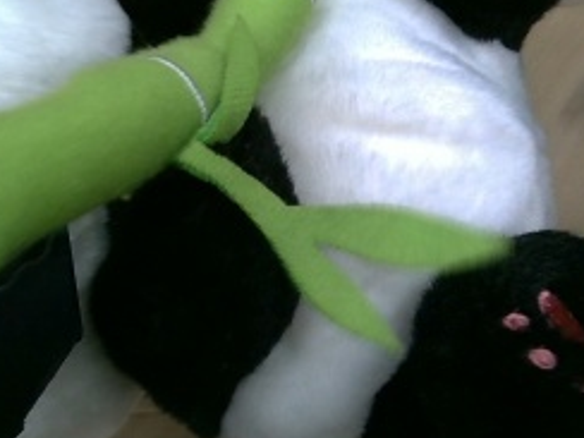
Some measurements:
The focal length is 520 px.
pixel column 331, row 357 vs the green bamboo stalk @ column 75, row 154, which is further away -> pixel column 331, row 357
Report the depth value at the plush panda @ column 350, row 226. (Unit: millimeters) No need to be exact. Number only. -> 91
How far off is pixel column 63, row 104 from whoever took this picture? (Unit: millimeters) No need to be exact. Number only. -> 68
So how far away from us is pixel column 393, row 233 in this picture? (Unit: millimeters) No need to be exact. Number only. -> 92
